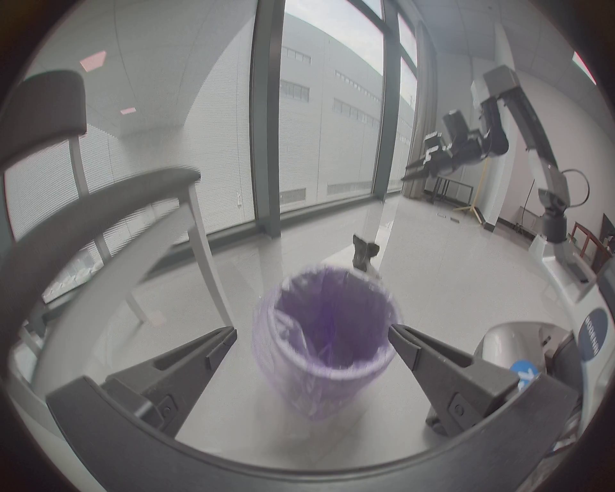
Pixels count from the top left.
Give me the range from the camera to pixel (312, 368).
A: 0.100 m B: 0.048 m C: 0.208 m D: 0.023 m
C

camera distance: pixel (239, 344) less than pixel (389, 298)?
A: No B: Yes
A

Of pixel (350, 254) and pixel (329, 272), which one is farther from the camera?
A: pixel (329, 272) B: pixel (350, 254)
B

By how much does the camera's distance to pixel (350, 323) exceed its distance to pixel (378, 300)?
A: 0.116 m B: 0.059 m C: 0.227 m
B

